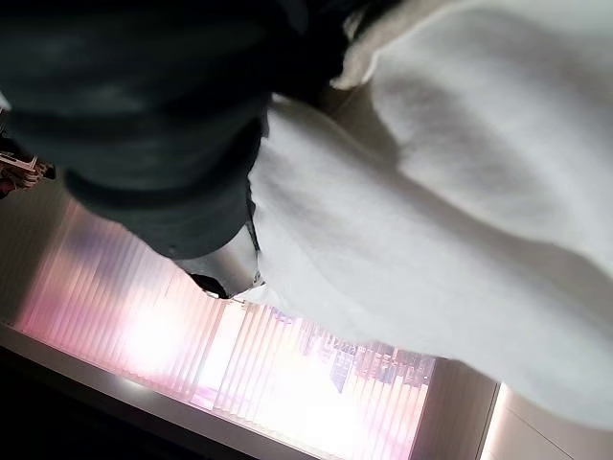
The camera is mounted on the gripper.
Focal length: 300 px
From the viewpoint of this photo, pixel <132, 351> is 156 centimeters away.
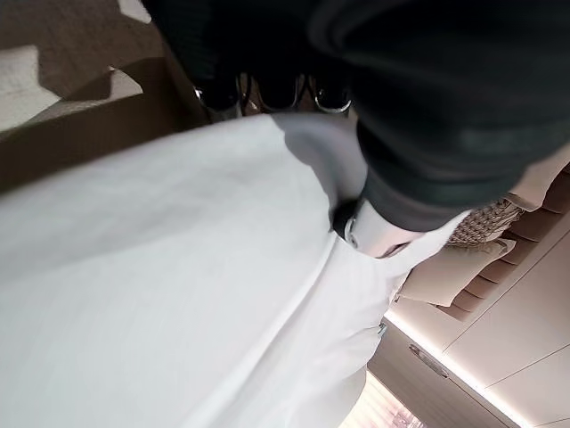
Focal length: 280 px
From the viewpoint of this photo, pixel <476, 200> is 7 centimeters away.
